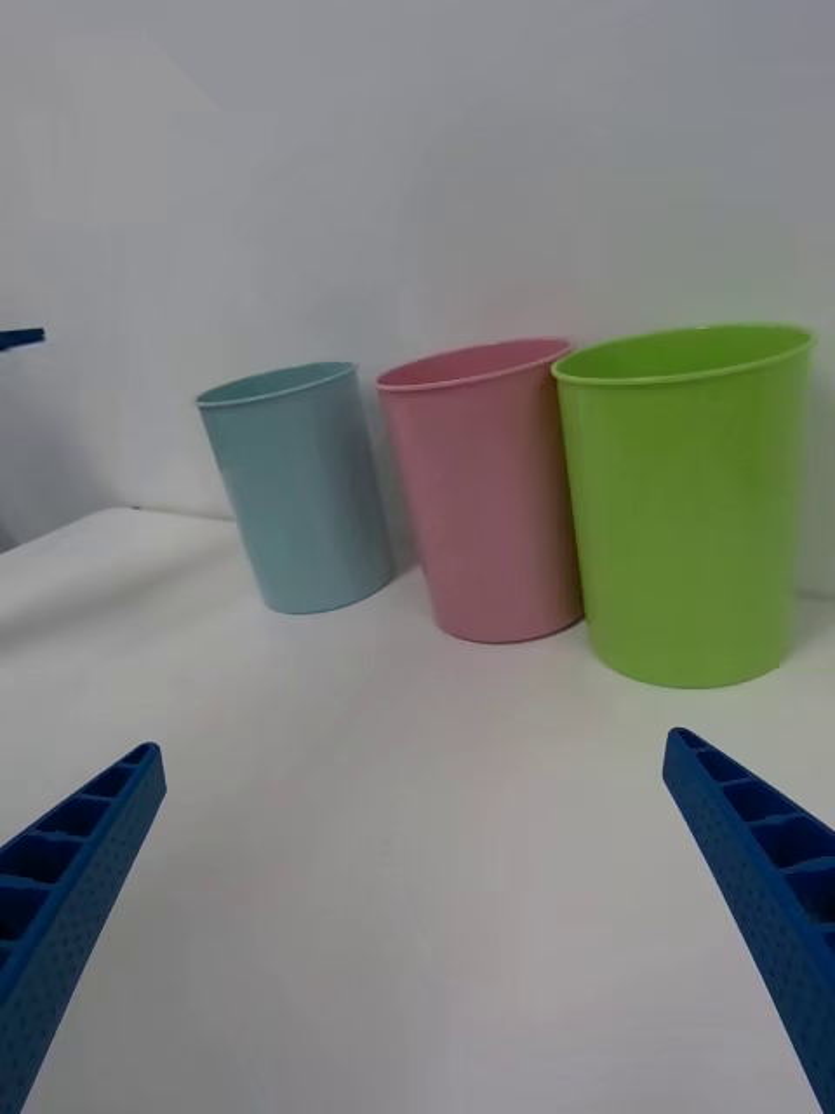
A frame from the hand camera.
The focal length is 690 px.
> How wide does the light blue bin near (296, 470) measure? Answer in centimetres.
13.9 centimetres
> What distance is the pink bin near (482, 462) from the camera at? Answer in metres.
0.480 metres
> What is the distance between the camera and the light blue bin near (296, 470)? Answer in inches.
23.7 inches
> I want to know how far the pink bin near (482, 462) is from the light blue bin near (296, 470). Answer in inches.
7.6 inches
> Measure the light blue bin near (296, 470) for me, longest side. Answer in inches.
10.1 inches
